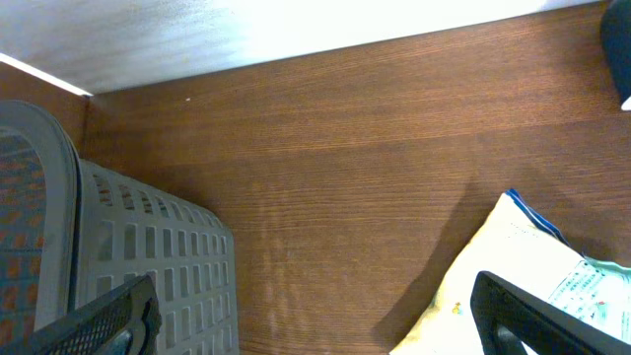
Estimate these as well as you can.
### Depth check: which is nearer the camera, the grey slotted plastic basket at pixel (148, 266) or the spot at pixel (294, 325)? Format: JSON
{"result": "grey slotted plastic basket at pixel (148, 266)"}

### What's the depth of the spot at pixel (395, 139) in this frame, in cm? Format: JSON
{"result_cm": 42.2}

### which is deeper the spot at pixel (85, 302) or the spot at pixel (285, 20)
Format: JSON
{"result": "spot at pixel (285, 20)"}

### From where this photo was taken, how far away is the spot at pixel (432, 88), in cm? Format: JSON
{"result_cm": 42.3}

